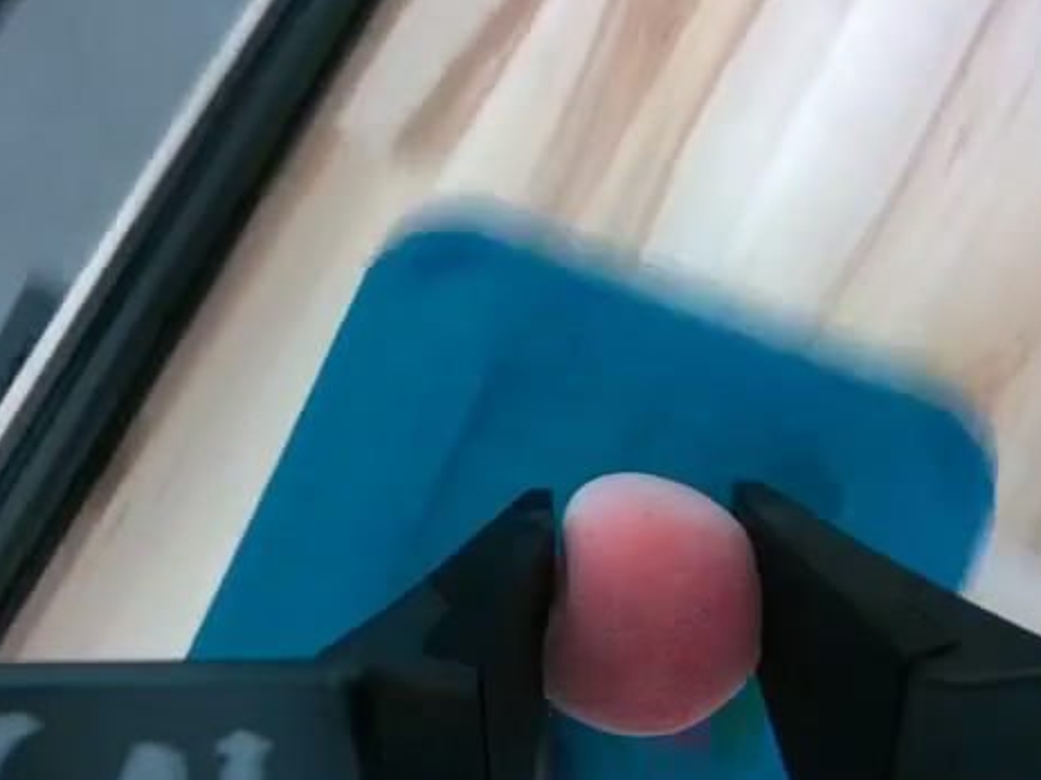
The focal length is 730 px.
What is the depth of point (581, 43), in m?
0.223
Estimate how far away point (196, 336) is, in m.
0.226
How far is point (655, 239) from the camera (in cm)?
20.9
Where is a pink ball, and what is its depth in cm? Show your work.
Pixel: (653, 628)
Opposite edges: (652, 477), (652, 733)
Apparent span = 733 - 477 = 256 px
Physical span ~ 3.3 cm
Distance from the camera = focal length * physical span / apparent span = 730 * 3.3 / 256 = 9.4 cm
